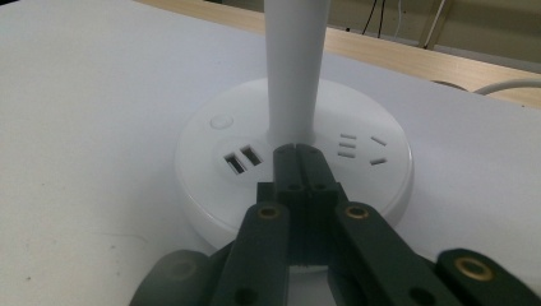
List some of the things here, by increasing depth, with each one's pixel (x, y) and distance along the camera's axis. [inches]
white power strip lamp: [226, 148], 5.2 in
white cable: [527, 83], 8.6 in

